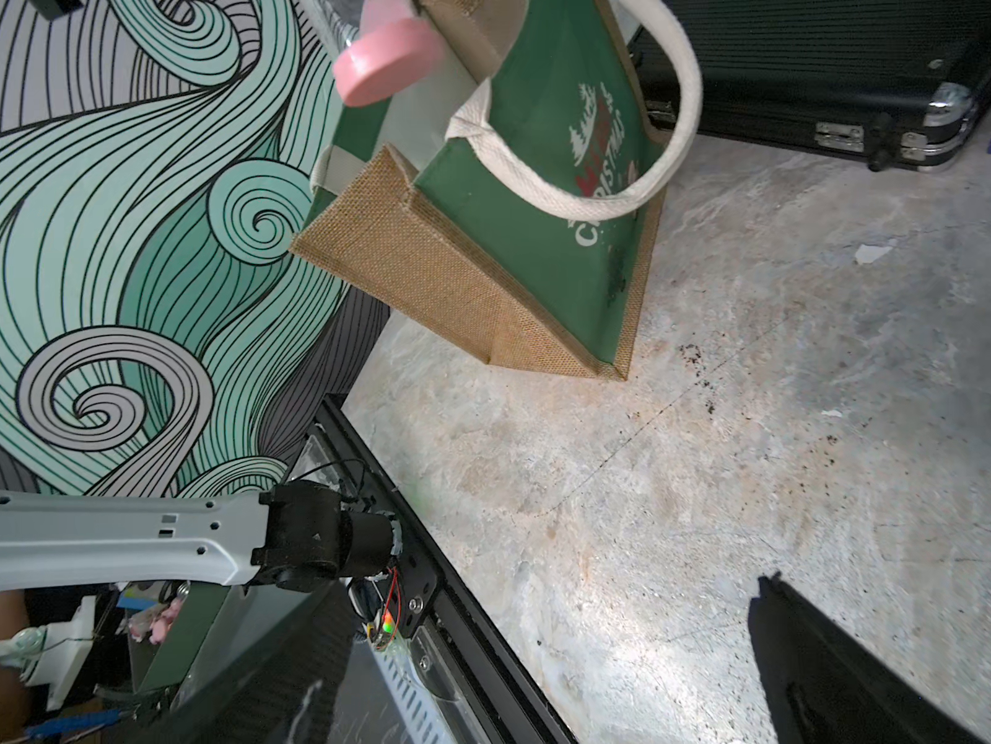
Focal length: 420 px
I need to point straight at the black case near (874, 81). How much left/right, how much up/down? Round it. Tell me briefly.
I'd say 22 cm right and 12 cm up.
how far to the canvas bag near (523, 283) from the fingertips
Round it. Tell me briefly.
Estimated at 22 cm.
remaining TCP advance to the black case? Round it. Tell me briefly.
Still 26 cm.
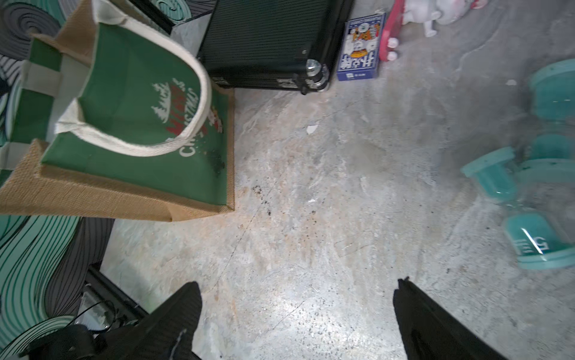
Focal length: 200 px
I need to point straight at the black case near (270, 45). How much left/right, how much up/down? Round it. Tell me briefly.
I'd say 4 cm left and 12 cm up.
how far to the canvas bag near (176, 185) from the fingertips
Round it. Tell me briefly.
Estimated at 27 cm.
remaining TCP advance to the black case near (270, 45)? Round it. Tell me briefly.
Still 33 cm.
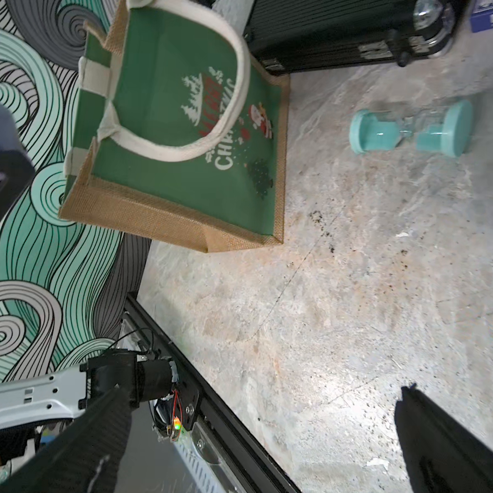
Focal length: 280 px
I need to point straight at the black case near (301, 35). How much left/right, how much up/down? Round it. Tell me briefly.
I'd say 6 cm right and 15 cm up.
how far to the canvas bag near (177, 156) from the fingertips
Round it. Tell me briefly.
Estimated at 21 cm.
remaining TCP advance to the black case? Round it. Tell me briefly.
Still 36 cm.
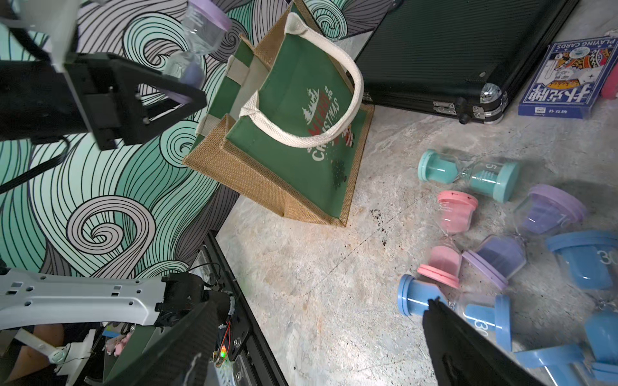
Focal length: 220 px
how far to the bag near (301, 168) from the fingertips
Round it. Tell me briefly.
Estimated at 25 cm.
